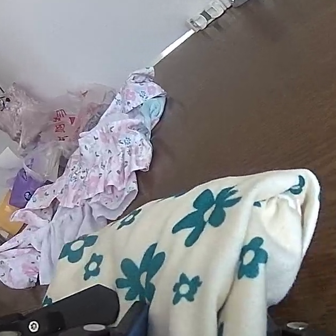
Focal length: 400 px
Operator: What's the straight distance from the spot at pixel x=276, y=80 over to the pink dress at x=100, y=171 in inches?
Robot: 10.0
Operator: Give me the depth of the pink dress at x=100, y=171. Answer in inches.
Robot: 19.8
Operator: The spot at pixel x=44, y=0 and the spot at pixel x=177, y=119: which is further from the camera?
Robot: spot at pixel x=44, y=0
Operator: Estimate the camera's range to the spot at pixel x=83, y=48. Answer in inches.
Robot: 36.4
